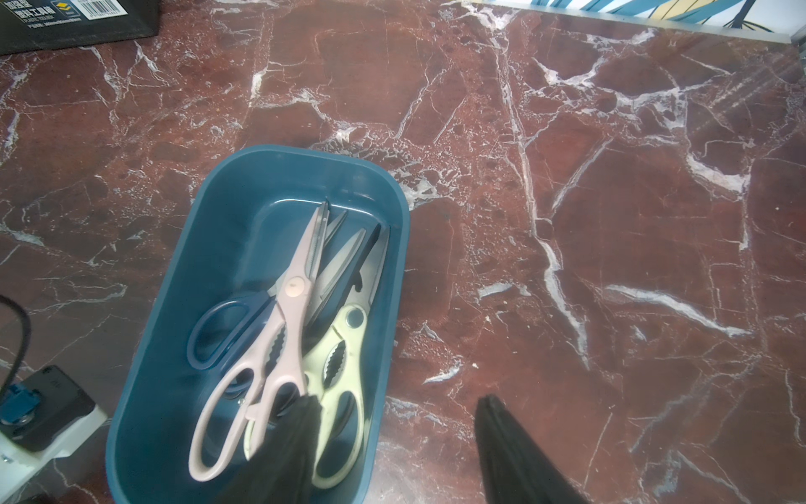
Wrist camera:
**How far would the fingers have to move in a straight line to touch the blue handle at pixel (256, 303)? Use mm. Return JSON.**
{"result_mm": 183}

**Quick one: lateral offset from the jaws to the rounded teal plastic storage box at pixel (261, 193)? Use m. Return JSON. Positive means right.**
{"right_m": -0.129}

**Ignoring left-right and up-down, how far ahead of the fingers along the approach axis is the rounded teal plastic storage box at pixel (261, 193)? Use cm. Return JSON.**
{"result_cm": 19.7}

